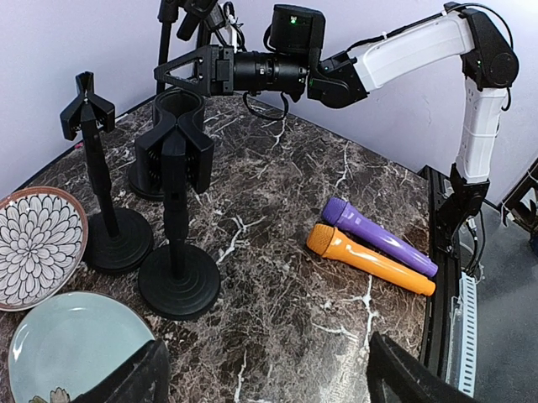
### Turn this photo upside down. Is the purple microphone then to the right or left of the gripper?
left

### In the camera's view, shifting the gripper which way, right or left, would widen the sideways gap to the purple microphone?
left

